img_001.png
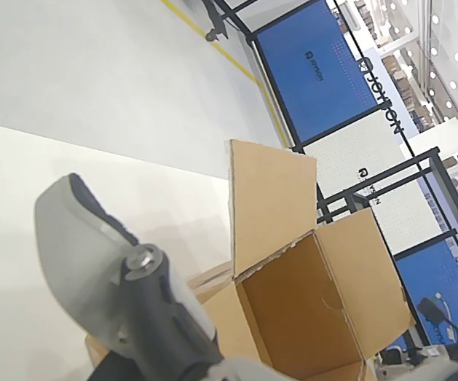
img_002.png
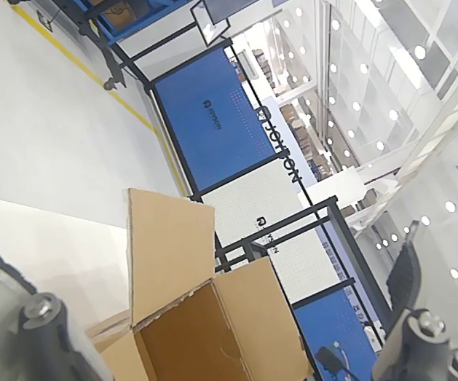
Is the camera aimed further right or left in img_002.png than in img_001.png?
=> Right
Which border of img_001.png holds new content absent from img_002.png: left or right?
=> Left
